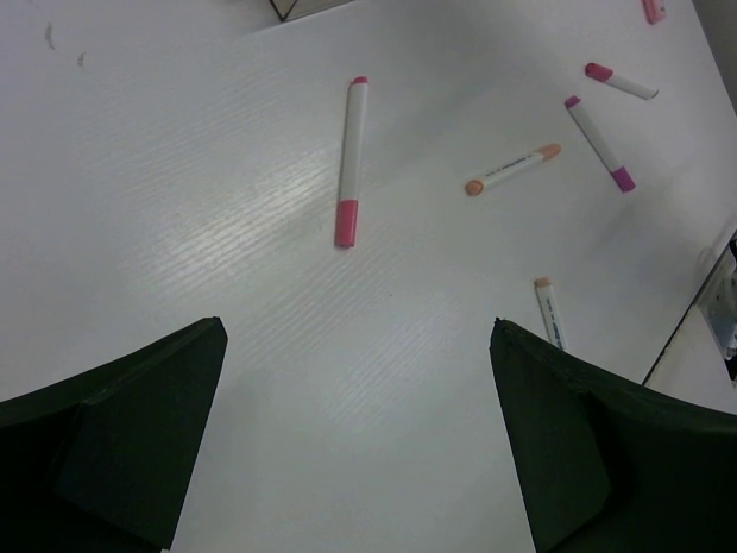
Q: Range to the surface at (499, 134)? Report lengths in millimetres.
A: 405 millimeters
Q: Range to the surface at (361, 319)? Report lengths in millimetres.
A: 317 millimeters
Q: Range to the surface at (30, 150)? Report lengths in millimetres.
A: 232 millimeters
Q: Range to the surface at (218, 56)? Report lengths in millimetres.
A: 285 millimeters
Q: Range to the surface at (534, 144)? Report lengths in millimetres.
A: 426 millimeters
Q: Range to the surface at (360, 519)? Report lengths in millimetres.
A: 301 millimeters
